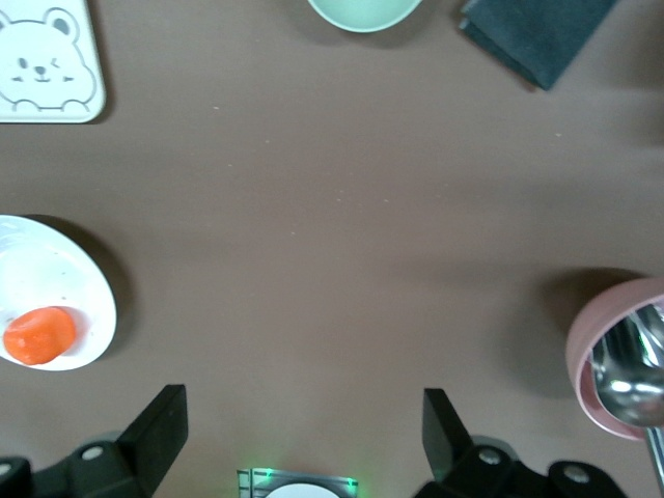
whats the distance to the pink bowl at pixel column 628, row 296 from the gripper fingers 40.5 cm
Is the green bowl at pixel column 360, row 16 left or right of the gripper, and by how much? 3.8 cm to the right
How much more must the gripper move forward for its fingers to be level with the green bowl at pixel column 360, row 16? 24.6 cm
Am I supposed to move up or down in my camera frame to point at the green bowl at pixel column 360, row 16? up
